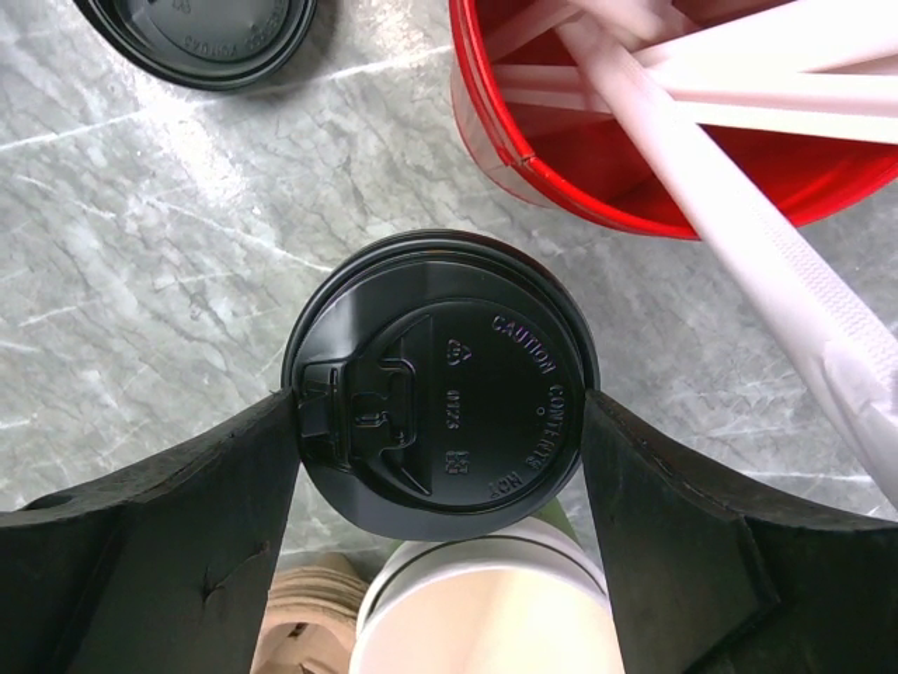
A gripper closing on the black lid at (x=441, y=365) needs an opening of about 8.0 centimeters.
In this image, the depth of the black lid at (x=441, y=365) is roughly 14.3 centimeters.
